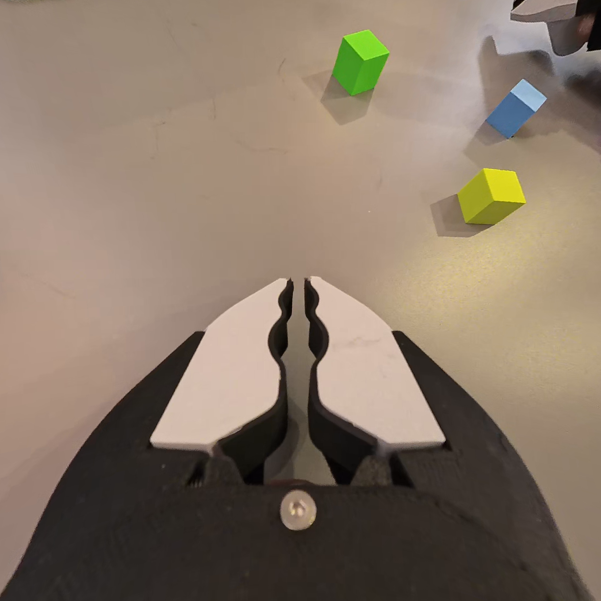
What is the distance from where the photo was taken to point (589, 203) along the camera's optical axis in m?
0.243

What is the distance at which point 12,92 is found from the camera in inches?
6.75

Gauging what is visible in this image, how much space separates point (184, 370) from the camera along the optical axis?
0.262 ft

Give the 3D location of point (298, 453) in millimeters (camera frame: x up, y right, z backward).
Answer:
(-74, -1, -139)

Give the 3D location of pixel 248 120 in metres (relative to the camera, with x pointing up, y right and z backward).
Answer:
(0.120, -0.034, -0.200)

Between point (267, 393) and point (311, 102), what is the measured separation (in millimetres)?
221

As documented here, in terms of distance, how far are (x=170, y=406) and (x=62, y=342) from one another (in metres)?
0.102

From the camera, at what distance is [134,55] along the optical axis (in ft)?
0.652

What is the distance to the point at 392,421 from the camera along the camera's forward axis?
67mm

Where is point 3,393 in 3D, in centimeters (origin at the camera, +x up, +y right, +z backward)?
(-4.0, -12.6, -12.4)

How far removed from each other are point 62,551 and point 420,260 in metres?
0.196

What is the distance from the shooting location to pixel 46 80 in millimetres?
179

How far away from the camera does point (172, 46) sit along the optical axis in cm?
20.8

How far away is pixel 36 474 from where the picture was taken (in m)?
0.117

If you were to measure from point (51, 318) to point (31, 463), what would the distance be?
6.1cm

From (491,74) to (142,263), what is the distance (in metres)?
0.341

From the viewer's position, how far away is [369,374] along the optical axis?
7.9 centimetres

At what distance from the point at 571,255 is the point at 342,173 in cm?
18.1
